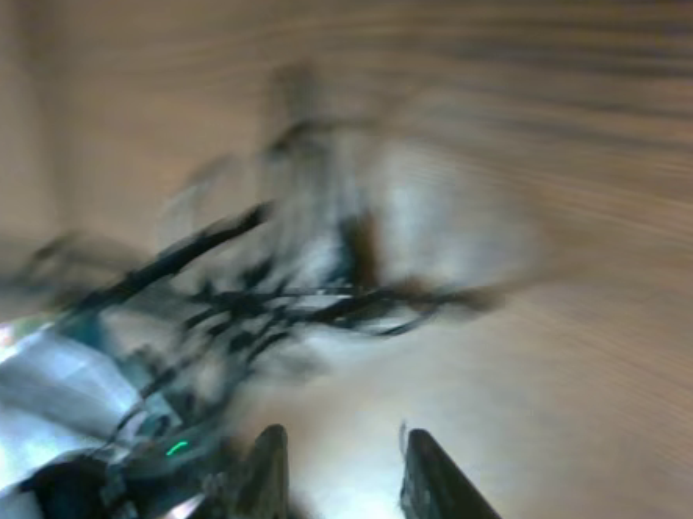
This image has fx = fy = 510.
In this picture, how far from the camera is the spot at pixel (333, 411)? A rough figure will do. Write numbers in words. three hundred five millimetres
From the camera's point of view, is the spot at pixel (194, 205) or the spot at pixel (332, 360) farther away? the spot at pixel (194, 205)
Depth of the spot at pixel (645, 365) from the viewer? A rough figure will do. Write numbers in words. one hundred fifty-six millimetres
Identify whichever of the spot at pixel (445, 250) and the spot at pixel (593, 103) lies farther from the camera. the spot at pixel (445, 250)
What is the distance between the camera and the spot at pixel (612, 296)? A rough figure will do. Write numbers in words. one hundred fifty-nine millimetres
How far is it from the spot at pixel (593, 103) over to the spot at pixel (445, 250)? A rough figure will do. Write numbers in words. seventy-nine millimetres
